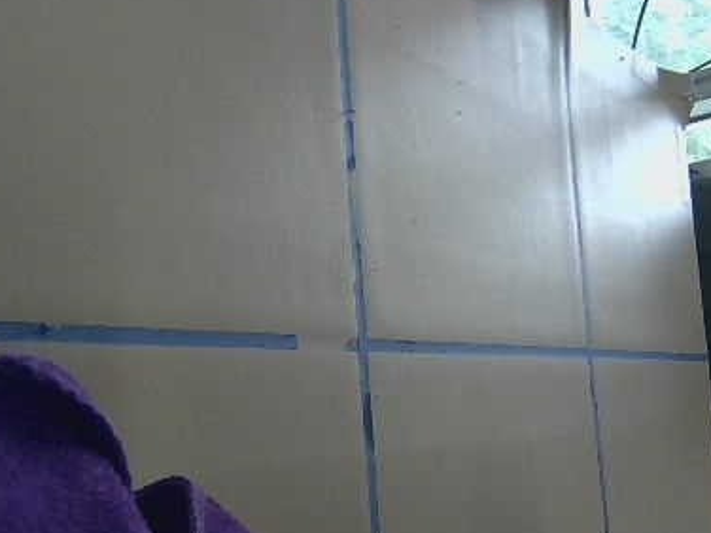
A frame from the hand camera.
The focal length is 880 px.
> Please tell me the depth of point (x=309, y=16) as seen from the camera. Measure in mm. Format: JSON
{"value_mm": 653}
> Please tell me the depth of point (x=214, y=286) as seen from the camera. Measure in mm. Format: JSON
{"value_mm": 531}
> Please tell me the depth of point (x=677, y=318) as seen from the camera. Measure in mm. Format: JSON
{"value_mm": 1206}
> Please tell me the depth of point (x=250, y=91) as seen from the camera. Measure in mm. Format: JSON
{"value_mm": 588}
